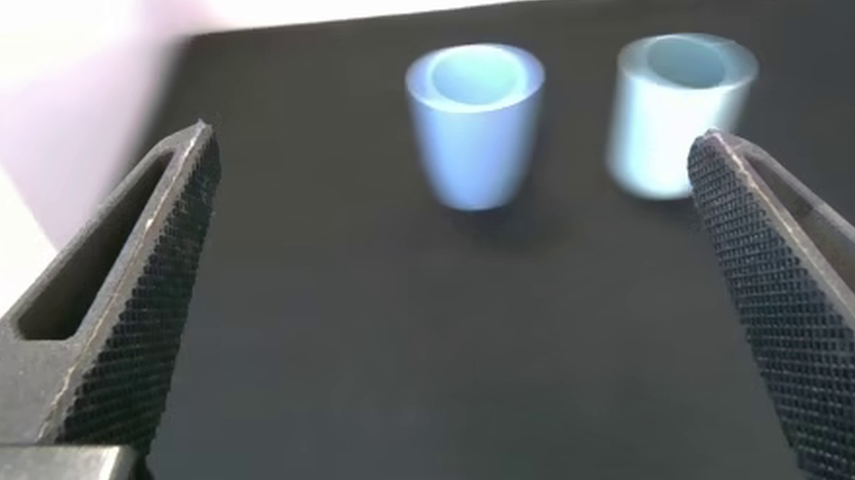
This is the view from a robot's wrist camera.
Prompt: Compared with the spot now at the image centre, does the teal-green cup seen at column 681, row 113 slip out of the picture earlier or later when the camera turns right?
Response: later

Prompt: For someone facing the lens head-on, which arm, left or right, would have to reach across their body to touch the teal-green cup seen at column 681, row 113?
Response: right

